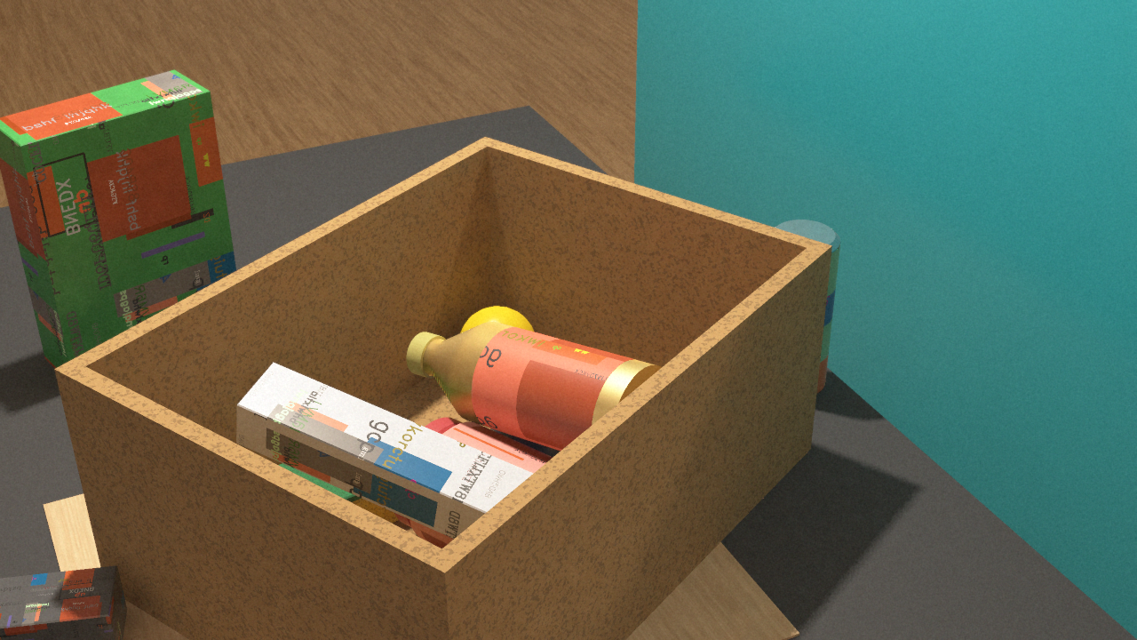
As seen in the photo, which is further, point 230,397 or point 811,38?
point 811,38

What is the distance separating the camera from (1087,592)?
44.69 inches

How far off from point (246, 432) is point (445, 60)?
108.89 inches

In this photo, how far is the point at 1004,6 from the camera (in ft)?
3.498

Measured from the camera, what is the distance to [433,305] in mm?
1104

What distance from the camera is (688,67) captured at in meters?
1.530

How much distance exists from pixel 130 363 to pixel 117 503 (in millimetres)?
85

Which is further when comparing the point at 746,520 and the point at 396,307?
the point at 396,307

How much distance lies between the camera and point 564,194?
1069mm

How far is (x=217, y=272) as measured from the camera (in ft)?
3.824

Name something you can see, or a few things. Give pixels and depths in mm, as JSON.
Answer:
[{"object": "box", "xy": [372, 452], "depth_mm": 841}]

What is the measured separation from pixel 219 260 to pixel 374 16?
9.057 feet

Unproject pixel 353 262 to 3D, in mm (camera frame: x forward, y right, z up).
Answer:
(1010, -152, 40)

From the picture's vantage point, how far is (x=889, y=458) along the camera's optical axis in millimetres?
1042

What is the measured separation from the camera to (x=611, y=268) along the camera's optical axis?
1073 mm

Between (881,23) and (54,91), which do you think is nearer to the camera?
(881,23)

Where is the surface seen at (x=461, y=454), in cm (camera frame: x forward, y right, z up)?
(85.1, -6.4, -8.0)

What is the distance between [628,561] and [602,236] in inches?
11.67
